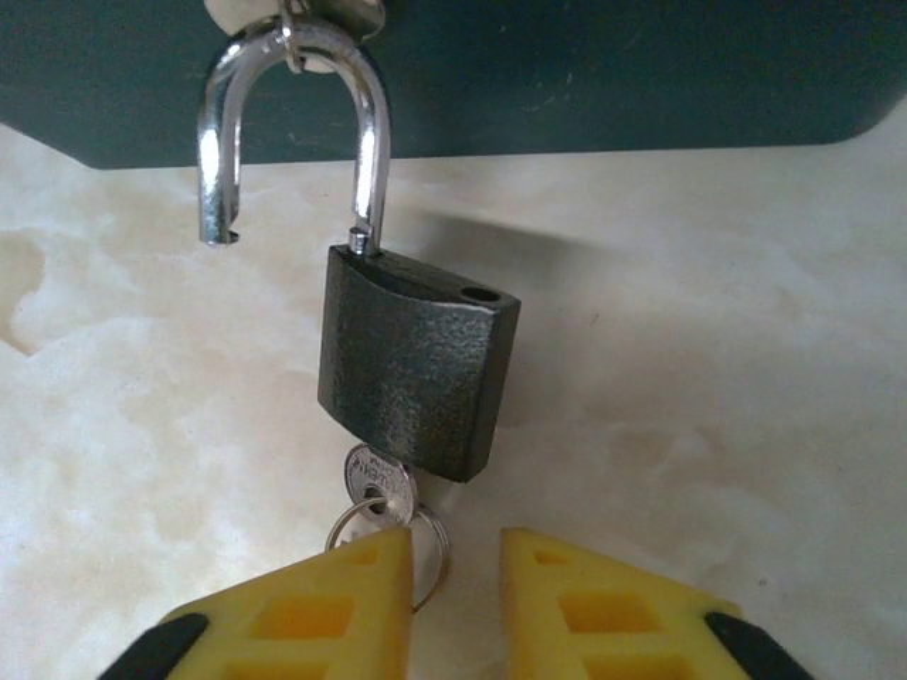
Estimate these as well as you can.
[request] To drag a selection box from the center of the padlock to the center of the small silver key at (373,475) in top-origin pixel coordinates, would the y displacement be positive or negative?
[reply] positive
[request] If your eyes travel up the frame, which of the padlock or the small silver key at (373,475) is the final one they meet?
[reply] the padlock
